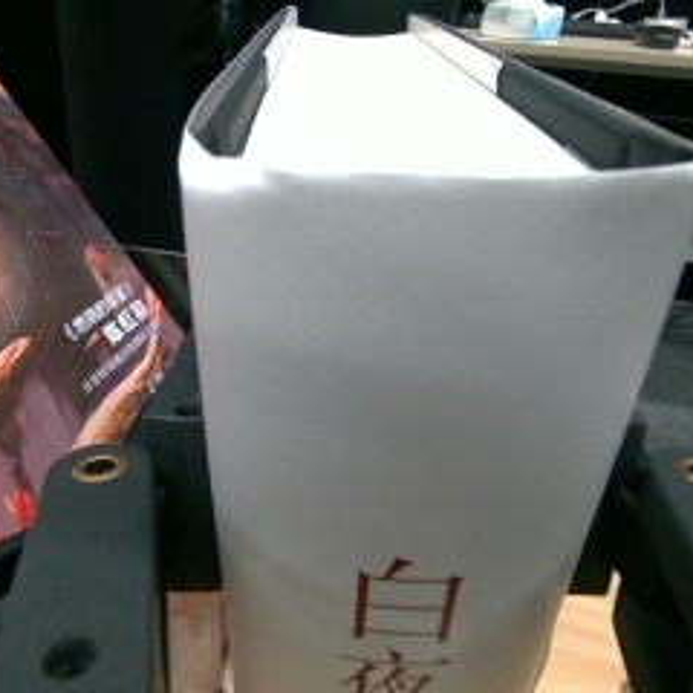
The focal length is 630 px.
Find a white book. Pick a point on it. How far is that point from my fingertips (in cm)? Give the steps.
Where the fingertips would meet: pixel (362, 383), depth ≈ 11.2 cm
White book: pixel (425, 359), depth ≈ 5.5 cm
Ahead = object depth − fingertip depth = 5.5 − 11.2 = -5.7 cm
Right of the fingertips ≈ 0.1 cm
Down from the fingertips ≈ -0.5 cm
Straight-line distance = √(ahead² + right² + down²) = √((-5.7)² + 0.1² + (-0.5)²) = 5.7 cm
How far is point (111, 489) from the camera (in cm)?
6.9
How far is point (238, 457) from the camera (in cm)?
6.7
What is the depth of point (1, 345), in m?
0.183
